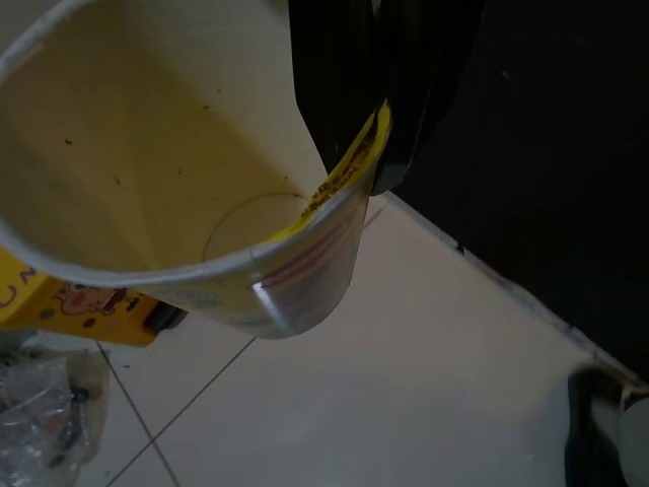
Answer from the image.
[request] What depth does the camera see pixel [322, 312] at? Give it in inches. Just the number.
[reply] 4.6
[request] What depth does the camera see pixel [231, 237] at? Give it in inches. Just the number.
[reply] 6.0
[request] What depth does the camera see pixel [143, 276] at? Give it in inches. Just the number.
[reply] 2.4
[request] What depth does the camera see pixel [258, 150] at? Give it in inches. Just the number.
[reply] 5.7
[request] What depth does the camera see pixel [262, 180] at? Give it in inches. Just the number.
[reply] 6.1
